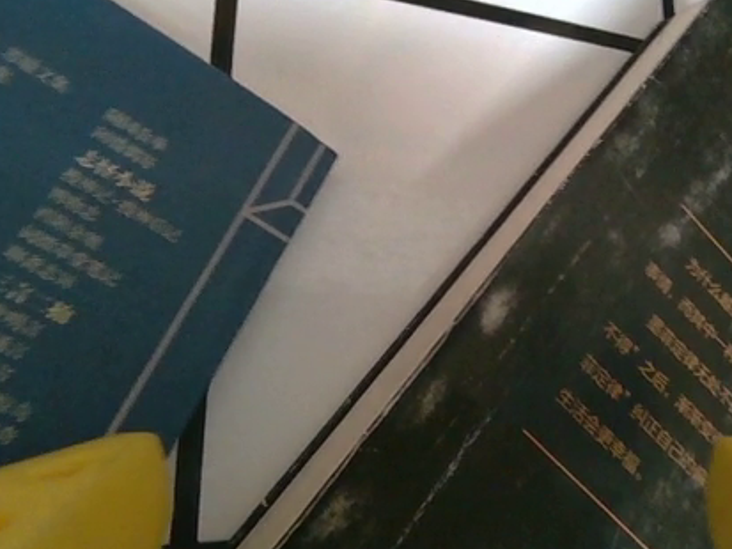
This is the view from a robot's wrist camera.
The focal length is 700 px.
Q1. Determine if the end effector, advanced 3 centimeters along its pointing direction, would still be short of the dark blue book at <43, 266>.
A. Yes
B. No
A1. B

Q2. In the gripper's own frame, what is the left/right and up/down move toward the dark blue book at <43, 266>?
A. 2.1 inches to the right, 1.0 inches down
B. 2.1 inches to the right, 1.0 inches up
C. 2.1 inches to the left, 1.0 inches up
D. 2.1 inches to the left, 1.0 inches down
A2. C

